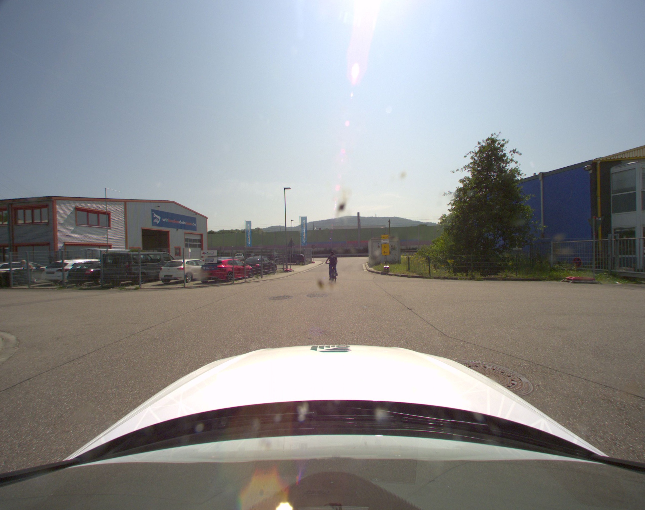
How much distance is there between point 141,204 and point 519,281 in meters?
36.3

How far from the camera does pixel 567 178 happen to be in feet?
52.3

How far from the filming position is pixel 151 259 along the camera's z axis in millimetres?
13020

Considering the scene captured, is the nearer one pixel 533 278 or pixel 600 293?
pixel 600 293

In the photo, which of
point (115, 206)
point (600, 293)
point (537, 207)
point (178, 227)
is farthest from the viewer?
point (178, 227)

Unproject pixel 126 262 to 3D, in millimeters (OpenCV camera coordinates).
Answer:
(-11596, 533, 13960)

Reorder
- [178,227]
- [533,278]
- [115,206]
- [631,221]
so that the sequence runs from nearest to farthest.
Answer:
[533,278] < [631,221] < [115,206] < [178,227]

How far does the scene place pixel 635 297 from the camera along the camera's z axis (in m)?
7.59

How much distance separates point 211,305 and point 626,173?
2222 centimetres

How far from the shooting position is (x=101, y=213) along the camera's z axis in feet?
79.8

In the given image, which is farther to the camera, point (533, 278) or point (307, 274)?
point (307, 274)

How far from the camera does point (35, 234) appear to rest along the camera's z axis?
20879 millimetres

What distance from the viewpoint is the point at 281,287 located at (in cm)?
1083

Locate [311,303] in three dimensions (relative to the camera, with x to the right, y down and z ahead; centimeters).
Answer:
(-45, 148, 722)

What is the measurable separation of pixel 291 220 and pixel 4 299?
36888mm

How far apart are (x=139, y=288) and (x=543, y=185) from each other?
90.1 feet

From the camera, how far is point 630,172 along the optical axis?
532 inches

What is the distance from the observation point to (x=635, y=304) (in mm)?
6611

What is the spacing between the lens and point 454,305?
22.7ft

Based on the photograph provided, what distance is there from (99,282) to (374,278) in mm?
15605

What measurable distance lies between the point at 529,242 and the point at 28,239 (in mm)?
40178

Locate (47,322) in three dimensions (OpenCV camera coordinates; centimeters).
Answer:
(-700, 169, 605)

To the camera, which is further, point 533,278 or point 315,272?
point 315,272
